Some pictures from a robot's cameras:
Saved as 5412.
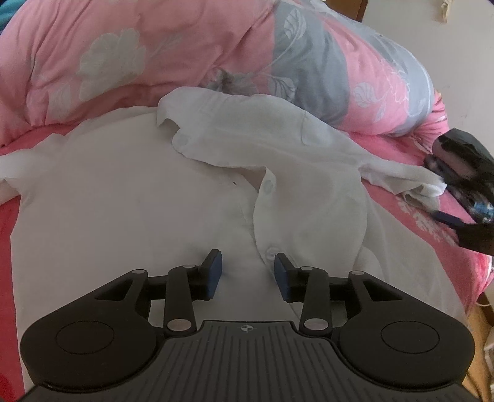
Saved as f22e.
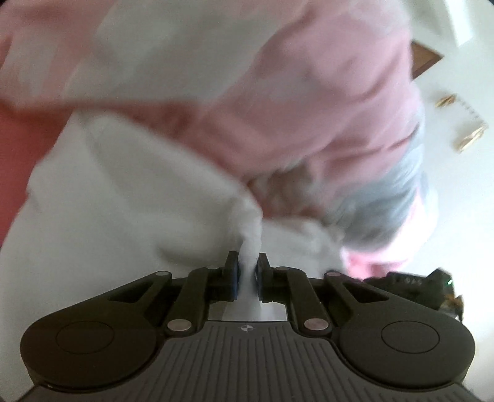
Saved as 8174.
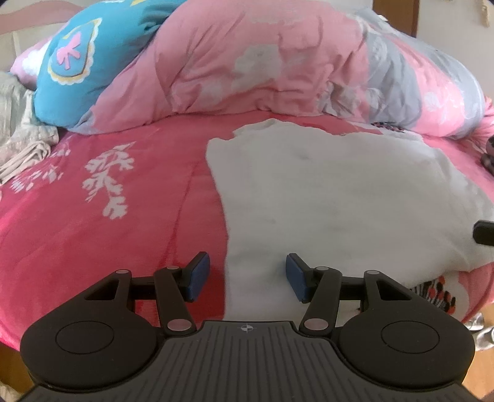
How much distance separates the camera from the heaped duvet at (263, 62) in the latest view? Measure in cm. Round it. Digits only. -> 34
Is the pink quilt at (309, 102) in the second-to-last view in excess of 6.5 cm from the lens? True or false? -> true
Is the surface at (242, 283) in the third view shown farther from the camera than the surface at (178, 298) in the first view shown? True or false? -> true
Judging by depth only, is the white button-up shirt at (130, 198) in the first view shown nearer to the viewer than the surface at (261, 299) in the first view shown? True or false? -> false
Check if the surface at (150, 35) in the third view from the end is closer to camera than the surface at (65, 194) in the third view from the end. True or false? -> false
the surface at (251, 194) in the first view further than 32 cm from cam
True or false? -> false
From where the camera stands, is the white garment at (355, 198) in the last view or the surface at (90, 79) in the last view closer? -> white garment at (355, 198) in the last view
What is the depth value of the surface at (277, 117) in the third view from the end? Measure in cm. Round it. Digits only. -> 28
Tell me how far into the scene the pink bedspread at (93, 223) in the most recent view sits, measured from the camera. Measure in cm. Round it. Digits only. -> 18
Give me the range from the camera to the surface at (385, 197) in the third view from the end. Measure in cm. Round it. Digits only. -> 27
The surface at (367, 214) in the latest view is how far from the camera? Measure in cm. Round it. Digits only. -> 19
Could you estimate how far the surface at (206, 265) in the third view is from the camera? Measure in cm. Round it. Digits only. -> 13
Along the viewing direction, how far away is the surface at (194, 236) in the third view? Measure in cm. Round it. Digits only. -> 19
